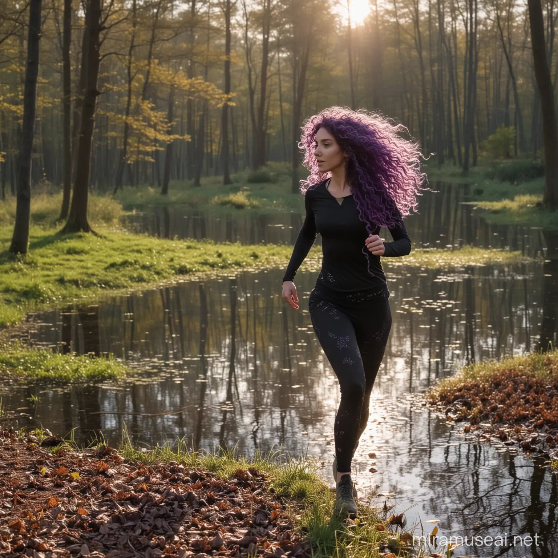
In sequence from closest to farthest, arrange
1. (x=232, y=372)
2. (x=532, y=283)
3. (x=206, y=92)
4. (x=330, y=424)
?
(x=330, y=424) < (x=232, y=372) < (x=532, y=283) < (x=206, y=92)

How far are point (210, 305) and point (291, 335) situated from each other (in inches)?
103

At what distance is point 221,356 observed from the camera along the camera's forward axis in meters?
9.85

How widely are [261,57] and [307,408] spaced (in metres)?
68.8

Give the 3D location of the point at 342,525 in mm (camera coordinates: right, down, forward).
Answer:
(366, 1424, 4246)

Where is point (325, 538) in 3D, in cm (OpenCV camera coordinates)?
(26, 145, 411)

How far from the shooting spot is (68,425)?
7.01 metres

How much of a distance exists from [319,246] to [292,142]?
42081 millimetres

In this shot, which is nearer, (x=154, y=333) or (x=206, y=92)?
(x=154, y=333)

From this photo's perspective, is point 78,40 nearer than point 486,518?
No

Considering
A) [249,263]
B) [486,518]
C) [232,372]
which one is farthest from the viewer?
[249,263]

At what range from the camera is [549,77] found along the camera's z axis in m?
24.2

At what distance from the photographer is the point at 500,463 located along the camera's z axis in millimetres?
5855

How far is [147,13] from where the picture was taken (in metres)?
34.2

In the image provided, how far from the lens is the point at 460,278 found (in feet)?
51.8

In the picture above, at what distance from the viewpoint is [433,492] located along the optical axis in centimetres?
531

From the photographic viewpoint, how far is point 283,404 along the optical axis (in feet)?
25.3

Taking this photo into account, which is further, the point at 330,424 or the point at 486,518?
the point at 330,424

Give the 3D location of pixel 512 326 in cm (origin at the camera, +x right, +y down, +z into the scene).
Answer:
(353, 72, 1112)

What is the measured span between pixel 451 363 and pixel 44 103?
2218cm

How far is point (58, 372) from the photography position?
8625mm

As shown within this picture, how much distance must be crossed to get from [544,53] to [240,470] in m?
22.1

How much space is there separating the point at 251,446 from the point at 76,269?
10.2 metres
